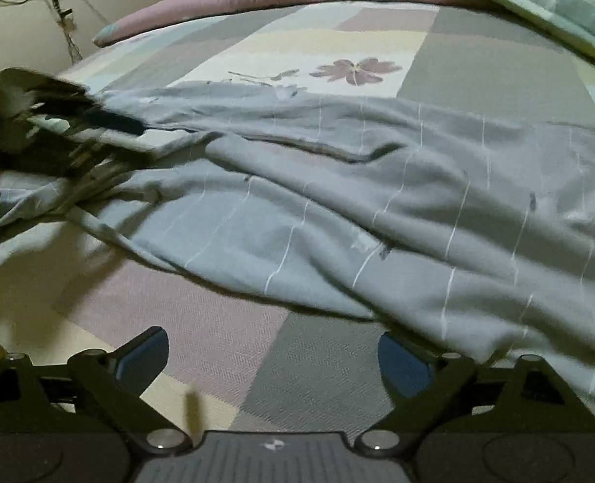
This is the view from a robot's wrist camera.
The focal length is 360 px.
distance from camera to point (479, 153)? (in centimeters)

23.2 centimeters

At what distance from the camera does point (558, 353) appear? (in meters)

0.138 meters

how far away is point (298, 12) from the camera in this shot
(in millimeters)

757 millimeters

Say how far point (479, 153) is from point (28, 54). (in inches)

80.0 inches

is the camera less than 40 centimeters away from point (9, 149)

yes

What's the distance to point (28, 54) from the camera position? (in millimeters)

1288 millimeters

